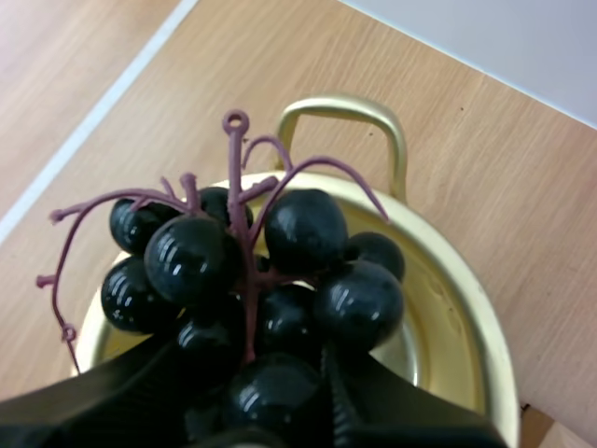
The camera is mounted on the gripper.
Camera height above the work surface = 0.209 meters
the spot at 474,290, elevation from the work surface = 0.075 meters
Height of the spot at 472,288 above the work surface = 0.075 meters
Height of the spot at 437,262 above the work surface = 0.074 meters
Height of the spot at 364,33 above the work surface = 0.000 meters
